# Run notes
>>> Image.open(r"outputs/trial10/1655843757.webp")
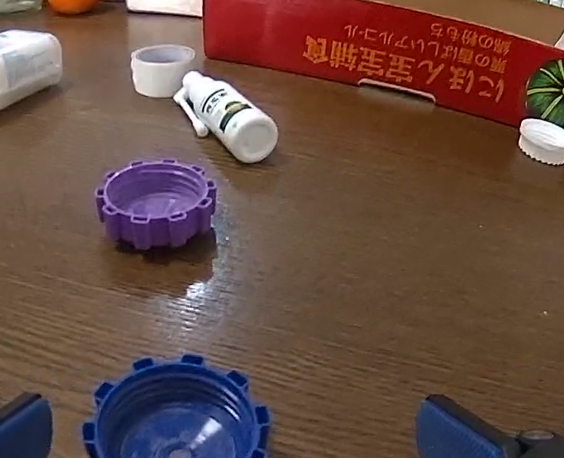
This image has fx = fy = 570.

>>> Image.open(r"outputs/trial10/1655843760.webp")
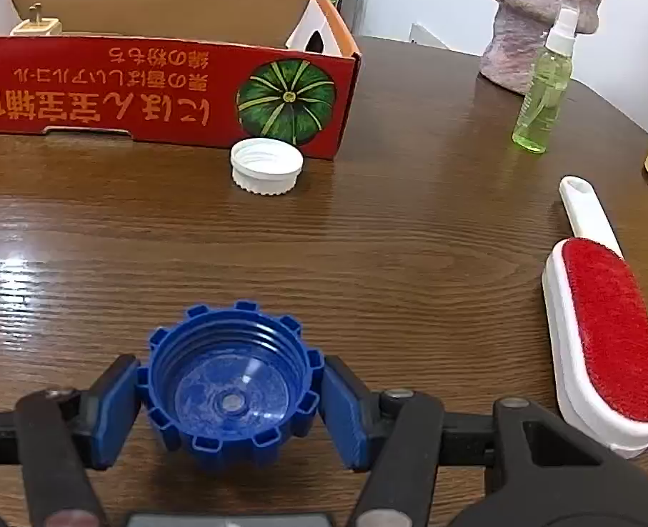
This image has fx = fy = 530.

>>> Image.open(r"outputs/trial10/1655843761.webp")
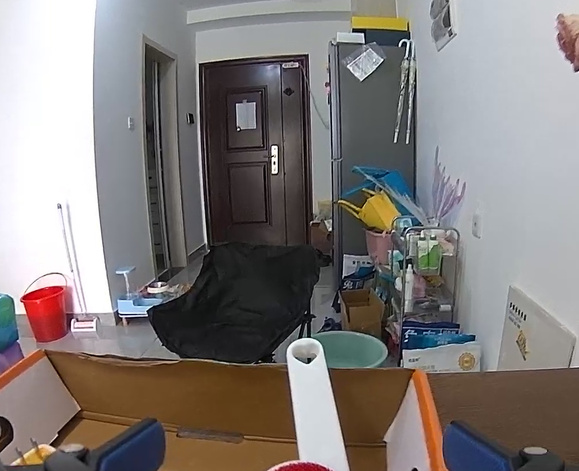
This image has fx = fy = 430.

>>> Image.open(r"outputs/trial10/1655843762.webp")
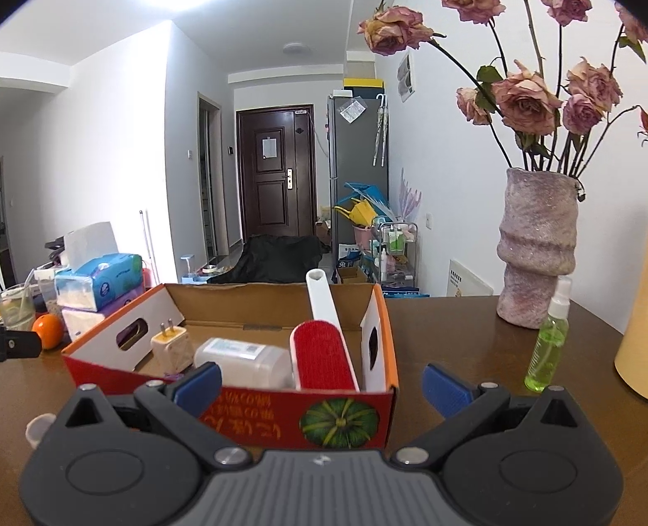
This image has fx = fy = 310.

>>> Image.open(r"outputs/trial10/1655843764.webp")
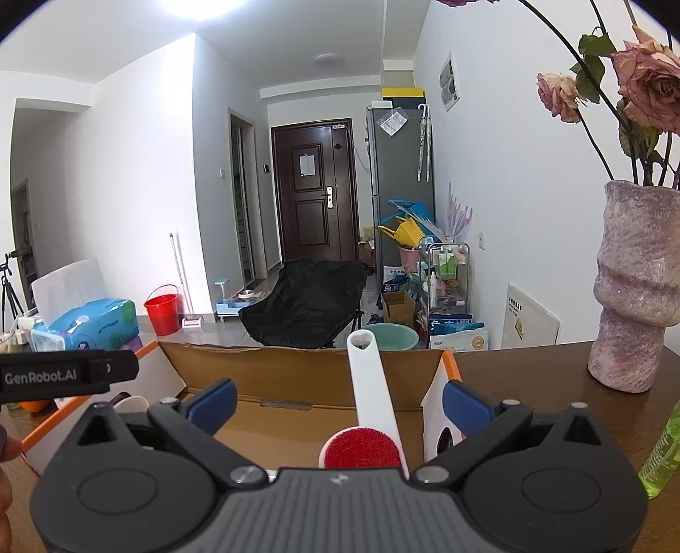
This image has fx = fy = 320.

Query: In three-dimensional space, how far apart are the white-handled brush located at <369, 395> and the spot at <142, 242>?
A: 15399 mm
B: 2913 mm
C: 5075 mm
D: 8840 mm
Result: B
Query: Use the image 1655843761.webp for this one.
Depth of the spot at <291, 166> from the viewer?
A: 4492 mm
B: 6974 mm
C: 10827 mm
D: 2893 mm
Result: A
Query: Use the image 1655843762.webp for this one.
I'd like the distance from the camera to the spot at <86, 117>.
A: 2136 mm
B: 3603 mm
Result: A
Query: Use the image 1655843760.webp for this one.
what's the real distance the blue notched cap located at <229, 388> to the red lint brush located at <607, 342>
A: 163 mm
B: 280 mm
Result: A
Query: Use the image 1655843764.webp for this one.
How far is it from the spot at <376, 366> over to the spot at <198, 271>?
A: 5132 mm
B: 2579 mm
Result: B
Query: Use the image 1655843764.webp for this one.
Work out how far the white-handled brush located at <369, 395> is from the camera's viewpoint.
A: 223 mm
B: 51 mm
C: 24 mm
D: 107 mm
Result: A
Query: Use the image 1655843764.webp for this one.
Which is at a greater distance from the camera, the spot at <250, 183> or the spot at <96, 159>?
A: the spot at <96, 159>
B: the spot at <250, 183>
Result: B
